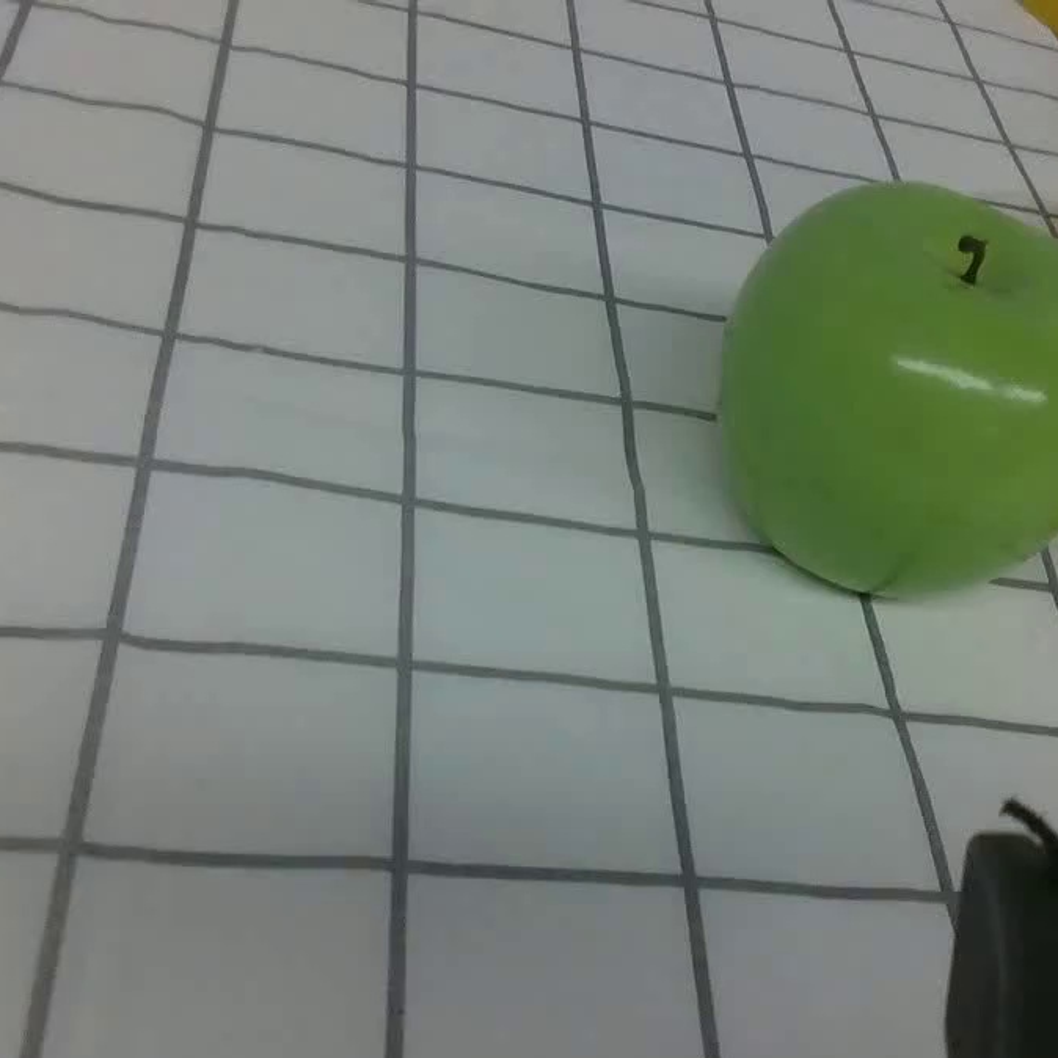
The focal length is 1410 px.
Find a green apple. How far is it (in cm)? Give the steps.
Pixel: (925, 355)
Endpoints: (824, 576), (1004, 215)
Size in pixels = √((1004 - 824)² + (576 - 215)²) = 403 px
Actual size ≈ 7.7 cm
Distance = focal length × actual size / size in pixels = 1410 × 7.7 / 403 = 26.9 cm
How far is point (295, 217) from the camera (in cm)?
32.3
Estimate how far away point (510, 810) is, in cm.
23.2
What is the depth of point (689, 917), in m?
0.228
